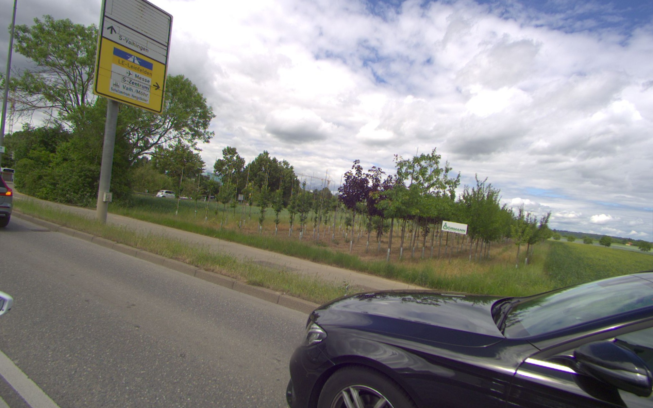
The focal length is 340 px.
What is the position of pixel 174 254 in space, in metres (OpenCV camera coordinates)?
(-3.25, 0.84, 7.09)

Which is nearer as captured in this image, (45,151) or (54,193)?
(54,193)

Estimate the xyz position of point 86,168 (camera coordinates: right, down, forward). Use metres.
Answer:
(-16.81, -2.97, 23.39)

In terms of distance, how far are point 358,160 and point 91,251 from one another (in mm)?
13158

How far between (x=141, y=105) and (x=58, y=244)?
5823mm

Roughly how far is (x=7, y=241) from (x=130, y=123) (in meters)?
17.7

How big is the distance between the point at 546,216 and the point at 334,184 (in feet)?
55.3

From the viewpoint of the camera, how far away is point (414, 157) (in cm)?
1672

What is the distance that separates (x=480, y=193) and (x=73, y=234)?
19047 mm

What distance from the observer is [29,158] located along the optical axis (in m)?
28.3

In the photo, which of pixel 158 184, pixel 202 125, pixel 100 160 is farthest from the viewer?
pixel 158 184

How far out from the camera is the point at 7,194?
26.6 feet

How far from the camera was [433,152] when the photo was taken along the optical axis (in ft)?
65.0

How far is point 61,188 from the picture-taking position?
76.5ft

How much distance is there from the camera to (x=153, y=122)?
982 inches

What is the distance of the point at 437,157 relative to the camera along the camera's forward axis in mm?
19885

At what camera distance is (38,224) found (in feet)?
33.1

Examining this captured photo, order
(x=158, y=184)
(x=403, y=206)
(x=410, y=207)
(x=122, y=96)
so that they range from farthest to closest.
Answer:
(x=158, y=184)
(x=410, y=207)
(x=403, y=206)
(x=122, y=96)

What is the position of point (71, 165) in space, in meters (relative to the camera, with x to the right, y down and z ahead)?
(-18.41, -3.31, 24.05)

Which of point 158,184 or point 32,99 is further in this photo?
point 158,184

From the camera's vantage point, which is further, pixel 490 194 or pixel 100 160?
pixel 100 160

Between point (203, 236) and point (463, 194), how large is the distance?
15.0 metres

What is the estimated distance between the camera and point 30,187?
959 inches
